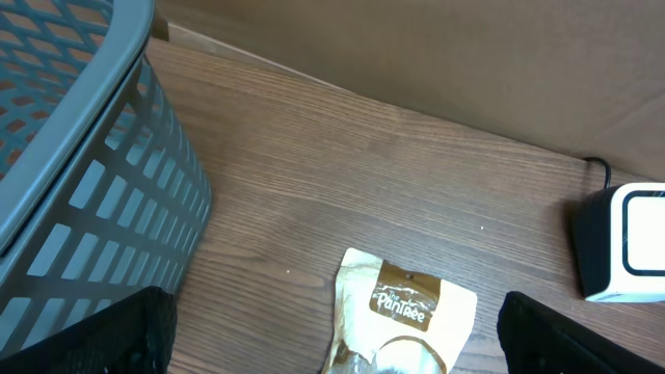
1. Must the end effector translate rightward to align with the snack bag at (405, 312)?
yes
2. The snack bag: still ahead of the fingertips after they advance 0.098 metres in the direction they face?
yes
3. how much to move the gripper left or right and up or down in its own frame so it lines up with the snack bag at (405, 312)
0.077 metres to the right, 0.203 metres down
